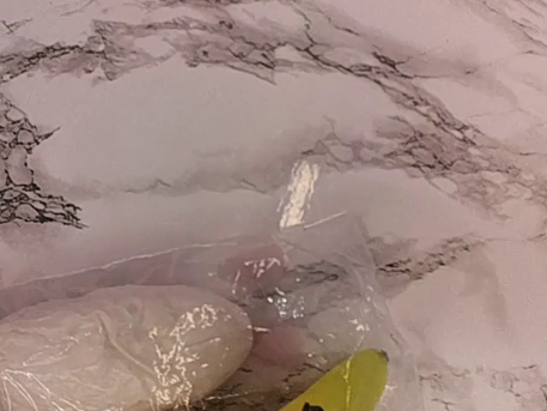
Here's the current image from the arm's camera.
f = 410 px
Query: From the camera, how far is point x=149, y=397?
1) 141 mm
2) 216 mm
3) 93 mm
Result: 1
Query: From the camera, how far is point x=376, y=279?
1) 381 mm
2) 185 mm
Result: 2
Query: From the camera, how far is point x=500, y=326?
1) 179 mm
2) 255 mm
Result: 1
Query: From the camera, how far is point x=103, y=85?
1) 288 mm
2) 206 mm
3) 147 mm
4) 404 mm
Result: 2
Query: From the camera, how far is point x=16, y=294?
1) 115 mm
2) 184 mm
Result: 2
Query: From the camera, how far is point x=101, y=180?
1) 506 mm
2) 314 mm
3) 195 mm
Result: 3
Query: What's the distance from my viewpoint to point x=84, y=86?
1) 206 mm
2) 132 mm
Result: 1
Query: Point x=376, y=279 to point x=500, y=326, how far?
1) 72 mm
2) 16 mm
3) 152 mm
4) 34 mm
Result: 1
